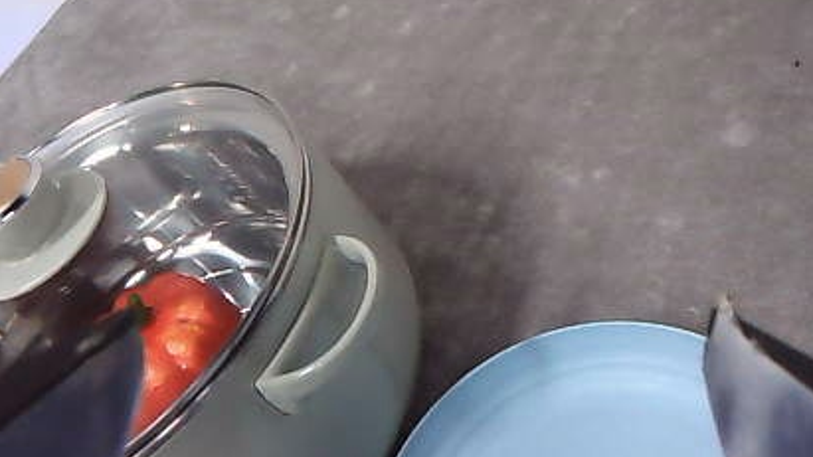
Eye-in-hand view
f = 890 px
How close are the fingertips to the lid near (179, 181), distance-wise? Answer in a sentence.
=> That's about 36.6 centimetres.
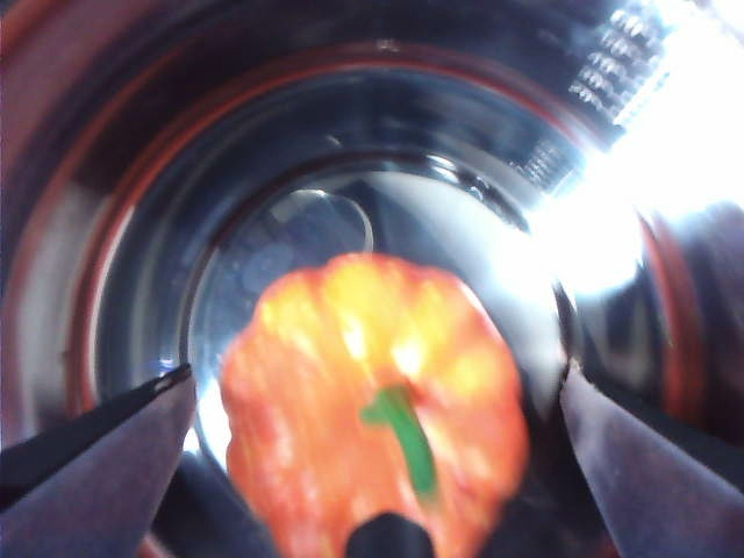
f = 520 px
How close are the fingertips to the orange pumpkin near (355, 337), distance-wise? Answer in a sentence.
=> That's about 3.0 centimetres.
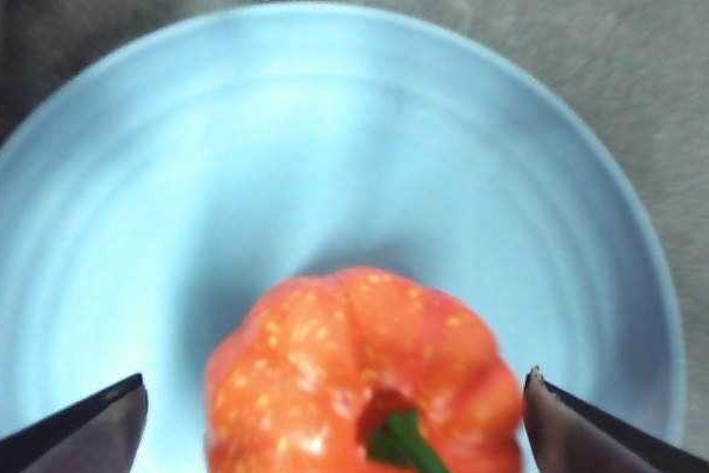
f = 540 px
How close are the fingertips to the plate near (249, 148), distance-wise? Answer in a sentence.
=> That's about 7.9 centimetres.
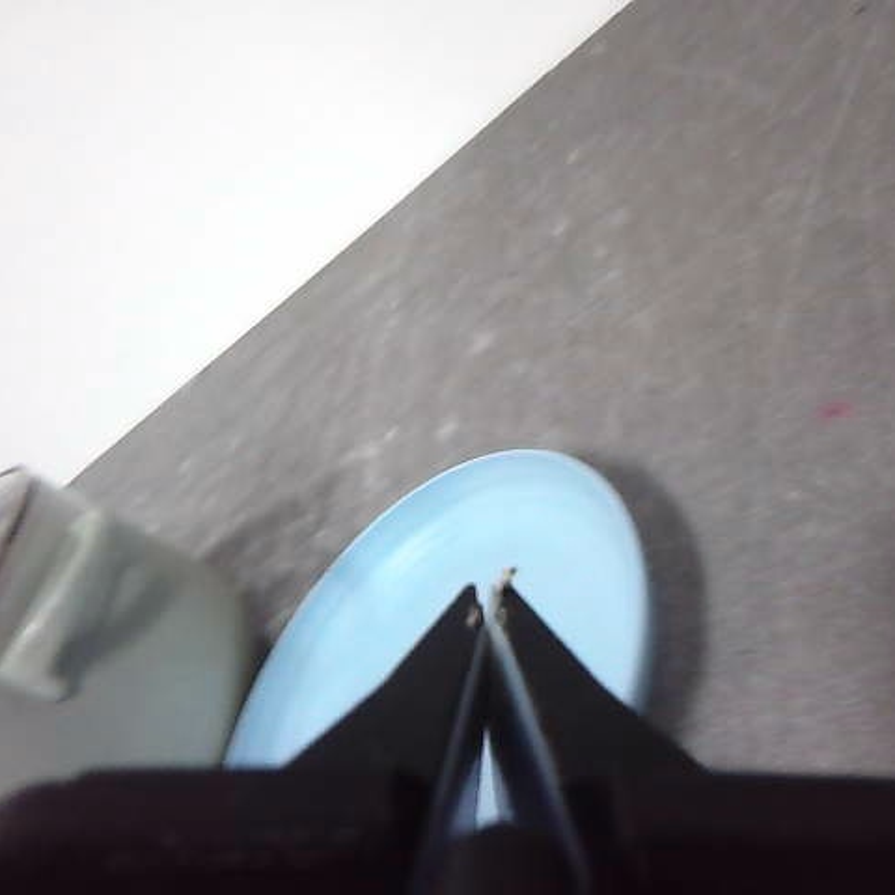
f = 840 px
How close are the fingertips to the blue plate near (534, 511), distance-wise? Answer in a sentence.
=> That's about 20.3 centimetres.
